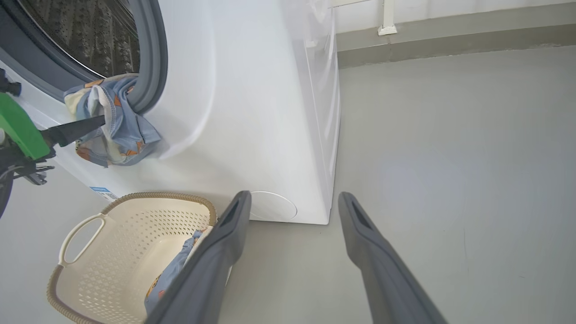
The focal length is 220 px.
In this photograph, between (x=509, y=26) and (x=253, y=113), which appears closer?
(x=253, y=113)

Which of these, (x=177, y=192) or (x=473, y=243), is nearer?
(x=473, y=243)

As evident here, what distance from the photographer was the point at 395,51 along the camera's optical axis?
0.807 m

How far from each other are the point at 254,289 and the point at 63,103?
1.526ft

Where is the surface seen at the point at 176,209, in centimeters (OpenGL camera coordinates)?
(-23.2, -10.5, -45.6)

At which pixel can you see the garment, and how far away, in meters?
[122,126], 0.311 meters

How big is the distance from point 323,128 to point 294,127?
91 millimetres

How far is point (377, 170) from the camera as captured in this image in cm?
51.4

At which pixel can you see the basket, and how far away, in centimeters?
(157,196), 44.3 centimeters

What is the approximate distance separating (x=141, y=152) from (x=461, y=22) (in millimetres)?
1112

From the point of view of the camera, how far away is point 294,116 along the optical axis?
254mm

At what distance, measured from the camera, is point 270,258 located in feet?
1.416

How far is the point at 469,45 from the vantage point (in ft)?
2.419

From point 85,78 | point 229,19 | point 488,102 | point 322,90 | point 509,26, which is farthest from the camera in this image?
point 509,26

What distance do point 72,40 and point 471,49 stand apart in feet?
3.817

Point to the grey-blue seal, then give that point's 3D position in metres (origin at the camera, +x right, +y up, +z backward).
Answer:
(155, 53), at (-0.153, 0.124, -0.251)

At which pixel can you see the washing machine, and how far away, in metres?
[260,112], 0.259 metres

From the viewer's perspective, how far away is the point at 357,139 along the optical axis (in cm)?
60.3

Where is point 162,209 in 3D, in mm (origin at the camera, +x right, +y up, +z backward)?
(-270, -107, -469)

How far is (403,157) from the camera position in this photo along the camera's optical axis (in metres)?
0.521

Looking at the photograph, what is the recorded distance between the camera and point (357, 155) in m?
0.564
